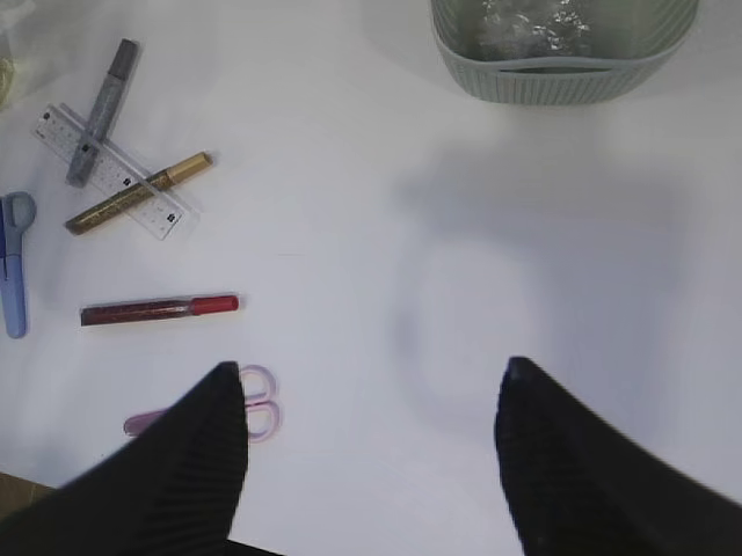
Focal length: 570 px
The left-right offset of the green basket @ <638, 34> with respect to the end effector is 0.187m right.
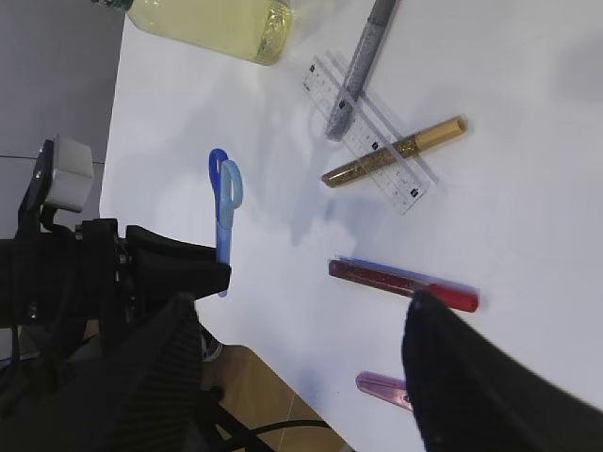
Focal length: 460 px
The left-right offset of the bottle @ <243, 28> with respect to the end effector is 0.044m left.
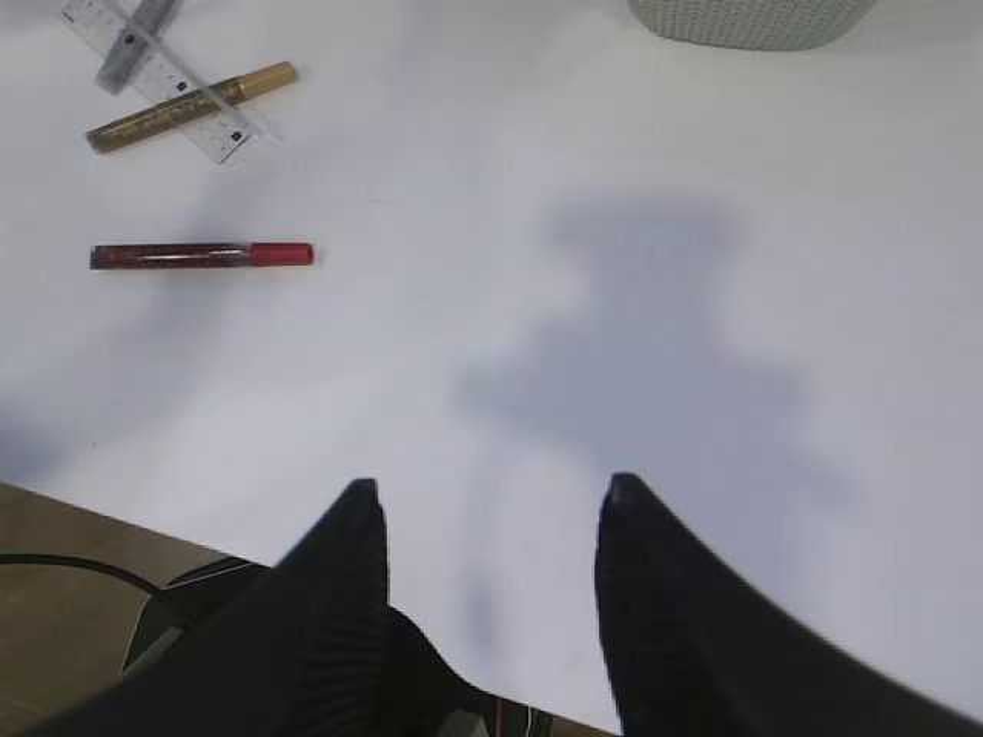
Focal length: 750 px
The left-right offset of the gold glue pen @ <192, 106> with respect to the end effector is 0.169m left.
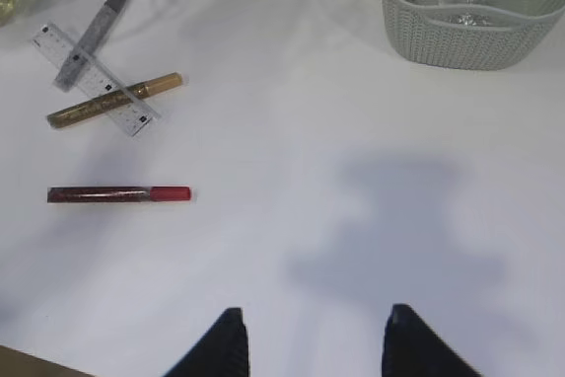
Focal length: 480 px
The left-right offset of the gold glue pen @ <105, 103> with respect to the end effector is 0.189m left.
